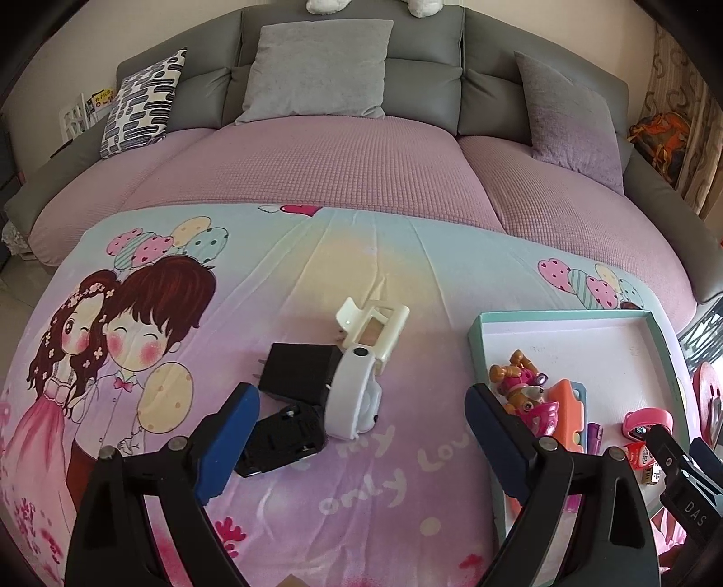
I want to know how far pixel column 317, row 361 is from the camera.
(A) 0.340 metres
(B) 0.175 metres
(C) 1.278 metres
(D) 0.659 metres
(B)
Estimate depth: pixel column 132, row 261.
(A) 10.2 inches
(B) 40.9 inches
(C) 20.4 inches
(A)
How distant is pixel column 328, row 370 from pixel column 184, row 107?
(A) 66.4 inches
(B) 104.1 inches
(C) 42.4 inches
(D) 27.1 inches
(C)
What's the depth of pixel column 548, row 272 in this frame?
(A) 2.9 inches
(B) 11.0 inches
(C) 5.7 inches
(B)
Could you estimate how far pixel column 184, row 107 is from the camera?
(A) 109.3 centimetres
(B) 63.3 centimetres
(B)
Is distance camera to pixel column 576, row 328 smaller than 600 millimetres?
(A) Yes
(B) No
(A)
